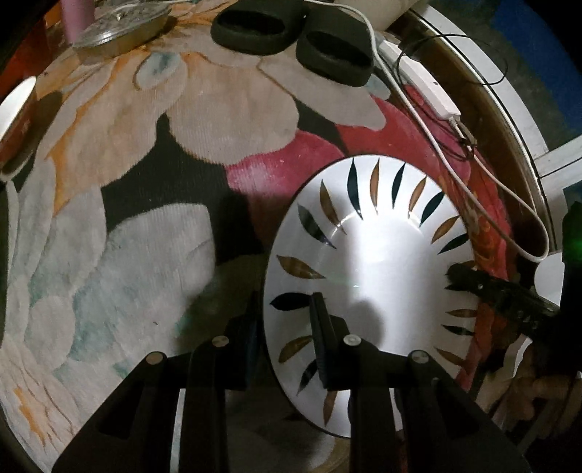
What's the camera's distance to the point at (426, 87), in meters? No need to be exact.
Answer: 0.24 meters.
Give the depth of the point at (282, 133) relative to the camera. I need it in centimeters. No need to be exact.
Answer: 16 centimeters.
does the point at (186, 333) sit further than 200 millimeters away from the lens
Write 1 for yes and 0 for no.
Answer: 0
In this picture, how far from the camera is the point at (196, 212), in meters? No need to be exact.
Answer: 0.13 meters.
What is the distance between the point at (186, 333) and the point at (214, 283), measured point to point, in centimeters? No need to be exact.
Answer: 3 centimeters.
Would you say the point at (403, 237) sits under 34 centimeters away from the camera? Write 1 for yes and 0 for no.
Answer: 1
